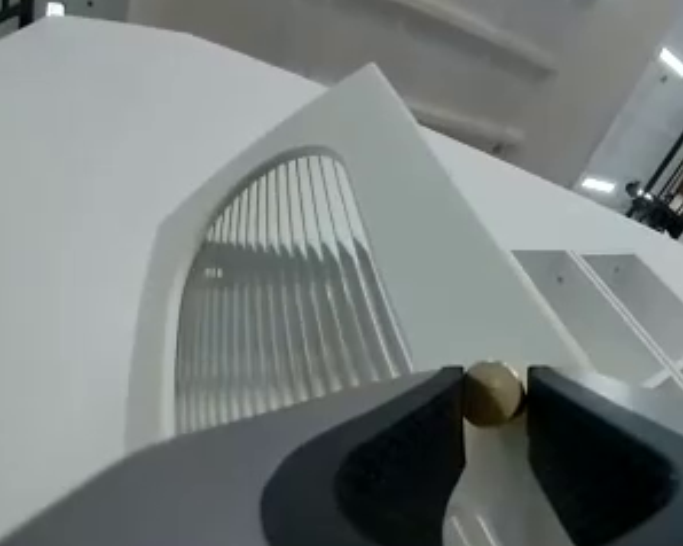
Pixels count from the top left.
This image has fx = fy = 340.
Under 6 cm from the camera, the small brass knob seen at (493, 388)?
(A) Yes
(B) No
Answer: B
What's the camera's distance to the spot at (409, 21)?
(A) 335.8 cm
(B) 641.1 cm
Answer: A
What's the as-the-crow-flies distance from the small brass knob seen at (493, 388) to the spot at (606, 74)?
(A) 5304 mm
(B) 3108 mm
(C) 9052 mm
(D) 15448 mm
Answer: A
